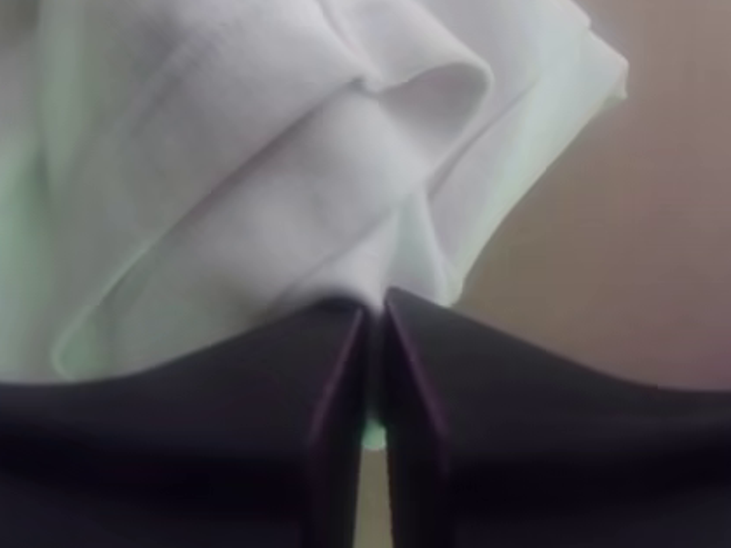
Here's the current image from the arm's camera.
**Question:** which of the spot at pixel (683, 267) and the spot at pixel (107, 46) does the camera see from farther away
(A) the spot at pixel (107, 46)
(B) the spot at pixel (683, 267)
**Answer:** (B)

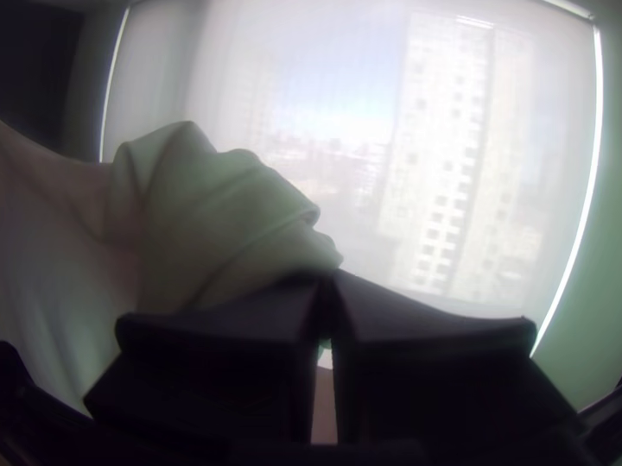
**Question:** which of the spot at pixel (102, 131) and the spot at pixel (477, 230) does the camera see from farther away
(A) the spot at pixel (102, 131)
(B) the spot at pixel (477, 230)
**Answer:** (A)

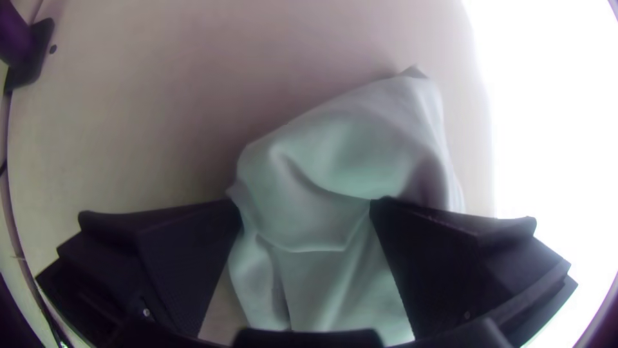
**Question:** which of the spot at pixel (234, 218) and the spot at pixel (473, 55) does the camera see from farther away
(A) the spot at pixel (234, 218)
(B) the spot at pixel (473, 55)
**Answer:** (B)

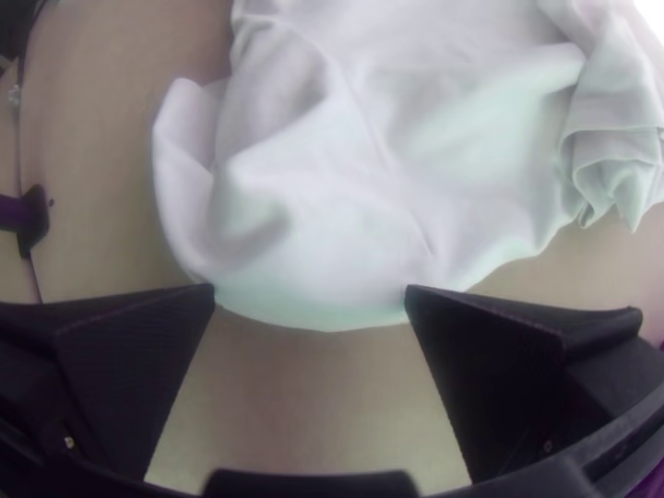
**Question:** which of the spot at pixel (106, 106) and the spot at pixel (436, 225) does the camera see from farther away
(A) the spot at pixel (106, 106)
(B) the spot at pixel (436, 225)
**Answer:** (A)

